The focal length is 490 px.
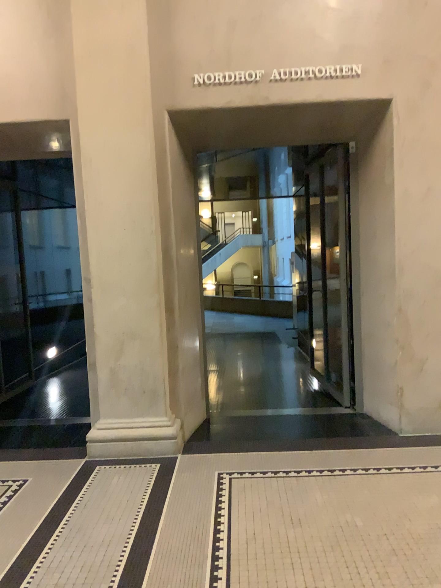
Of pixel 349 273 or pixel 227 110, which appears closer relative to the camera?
pixel 227 110

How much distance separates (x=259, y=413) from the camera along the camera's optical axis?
4.71 meters

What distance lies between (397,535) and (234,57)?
136 inches

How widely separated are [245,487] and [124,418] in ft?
3.92

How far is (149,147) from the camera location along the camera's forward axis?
376cm

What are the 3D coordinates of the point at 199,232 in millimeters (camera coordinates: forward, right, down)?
(4527, -183, -516)

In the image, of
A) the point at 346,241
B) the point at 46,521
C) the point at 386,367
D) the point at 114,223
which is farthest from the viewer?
the point at 346,241

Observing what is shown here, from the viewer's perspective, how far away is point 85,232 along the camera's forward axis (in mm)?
3807

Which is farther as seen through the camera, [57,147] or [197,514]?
[57,147]

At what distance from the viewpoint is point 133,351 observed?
386cm

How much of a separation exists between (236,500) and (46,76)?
347 centimetres

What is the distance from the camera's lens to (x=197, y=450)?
380 centimetres

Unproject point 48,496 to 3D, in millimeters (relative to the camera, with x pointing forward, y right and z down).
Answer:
(3182, -1118, 1361)

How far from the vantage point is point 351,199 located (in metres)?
4.47

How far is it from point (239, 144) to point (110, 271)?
1.72 meters

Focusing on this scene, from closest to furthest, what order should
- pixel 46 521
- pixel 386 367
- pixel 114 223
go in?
pixel 46 521
pixel 114 223
pixel 386 367

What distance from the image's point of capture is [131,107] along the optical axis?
3.71 metres

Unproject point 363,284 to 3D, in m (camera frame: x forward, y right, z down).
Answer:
(4.48, 1.32, -0.03)

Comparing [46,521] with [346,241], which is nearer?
[46,521]

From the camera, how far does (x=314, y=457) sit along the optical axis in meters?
3.53

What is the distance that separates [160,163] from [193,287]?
45.4 inches

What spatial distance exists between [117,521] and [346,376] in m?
2.69

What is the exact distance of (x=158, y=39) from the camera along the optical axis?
3822 millimetres
